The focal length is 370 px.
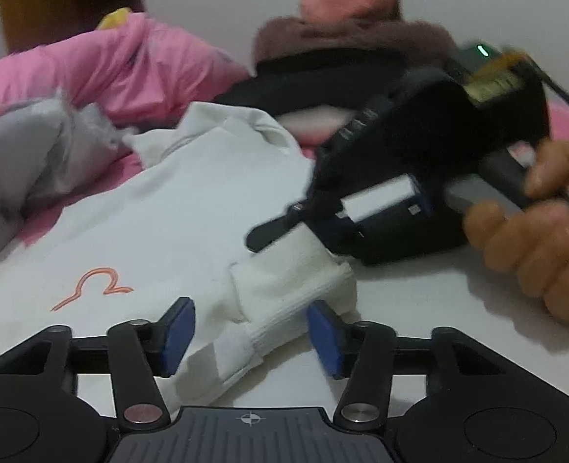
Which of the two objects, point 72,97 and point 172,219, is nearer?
point 172,219

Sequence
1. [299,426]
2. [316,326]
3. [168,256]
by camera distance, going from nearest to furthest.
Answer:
1. [299,426]
2. [316,326]
3. [168,256]

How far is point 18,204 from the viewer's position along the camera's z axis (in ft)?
1.26

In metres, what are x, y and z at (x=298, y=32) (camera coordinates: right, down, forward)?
(0.032, -0.367, 0.612)

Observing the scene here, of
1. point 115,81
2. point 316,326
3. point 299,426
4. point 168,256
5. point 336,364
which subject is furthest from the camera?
point 115,81

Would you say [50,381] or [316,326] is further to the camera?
[316,326]

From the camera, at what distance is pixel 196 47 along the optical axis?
0.67m

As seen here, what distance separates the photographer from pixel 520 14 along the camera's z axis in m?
0.92

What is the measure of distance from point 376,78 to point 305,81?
9.9cm

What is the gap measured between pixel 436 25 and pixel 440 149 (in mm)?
612

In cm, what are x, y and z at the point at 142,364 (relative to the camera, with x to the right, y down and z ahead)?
(-3.3, 3.2, 7.9)

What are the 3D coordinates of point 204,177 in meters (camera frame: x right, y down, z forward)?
(-0.085, -0.058, 0.386)

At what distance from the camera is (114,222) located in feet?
1.15

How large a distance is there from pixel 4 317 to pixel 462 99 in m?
0.36

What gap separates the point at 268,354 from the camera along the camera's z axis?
169 mm

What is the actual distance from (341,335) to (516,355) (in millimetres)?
110

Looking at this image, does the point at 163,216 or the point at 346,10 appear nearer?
the point at 163,216

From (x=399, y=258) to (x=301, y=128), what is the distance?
0.27 metres

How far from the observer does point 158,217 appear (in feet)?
1.10

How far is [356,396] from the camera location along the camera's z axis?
70mm

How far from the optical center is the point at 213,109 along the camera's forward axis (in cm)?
44.9

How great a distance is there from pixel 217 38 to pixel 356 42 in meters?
1.23

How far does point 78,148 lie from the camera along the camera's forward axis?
1.306 ft
